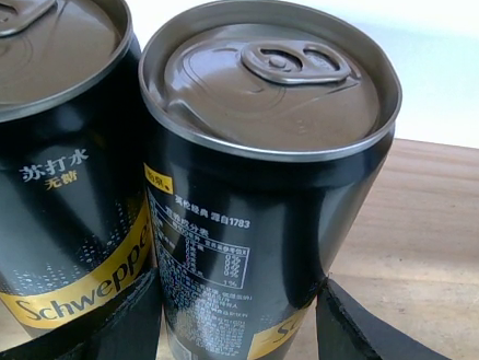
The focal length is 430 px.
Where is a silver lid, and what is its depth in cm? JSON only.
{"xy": [256, 79], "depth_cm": 8.9}
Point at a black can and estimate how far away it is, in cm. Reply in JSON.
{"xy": [273, 101], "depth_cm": 8.5}
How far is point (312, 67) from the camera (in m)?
0.093
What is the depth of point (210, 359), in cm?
15.8
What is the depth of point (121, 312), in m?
0.106
